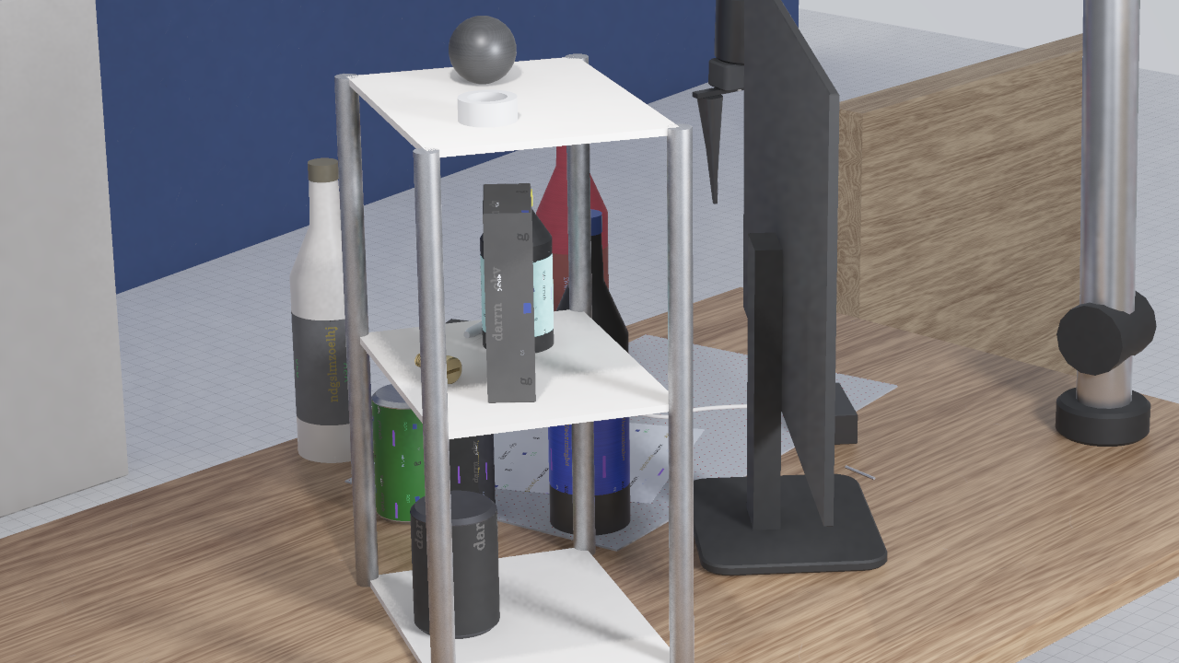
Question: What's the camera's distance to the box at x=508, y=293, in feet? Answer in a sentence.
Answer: The range from the camera to the box at x=508, y=293 is 7.4 feet.

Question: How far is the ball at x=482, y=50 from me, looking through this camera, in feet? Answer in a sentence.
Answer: Seen from the camera, the ball at x=482, y=50 lies at a depth of 7.6 feet.

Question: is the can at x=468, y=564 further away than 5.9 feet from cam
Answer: yes

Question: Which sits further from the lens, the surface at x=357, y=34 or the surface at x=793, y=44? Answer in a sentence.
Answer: Of the surface at x=793, y=44 and the surface at x=357, y=34, the one farther from the camera is the surface at x=357, y=34.

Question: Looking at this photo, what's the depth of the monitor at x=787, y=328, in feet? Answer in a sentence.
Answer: The camera sees the monitor at x=787, y=328 at a depth of 8.3 feet.

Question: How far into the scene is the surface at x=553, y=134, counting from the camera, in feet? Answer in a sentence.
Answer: The surface at x=553, y=134 has a depth from the camera of 7.2 feet.

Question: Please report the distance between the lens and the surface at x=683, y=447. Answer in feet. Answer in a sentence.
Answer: The depth of the surface at x=683, y=447 is 7.5 feet.

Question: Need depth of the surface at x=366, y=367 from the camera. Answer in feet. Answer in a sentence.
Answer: Along the camera's viewing axis, the surface at x=366, y=367 is 8.1 feet out.

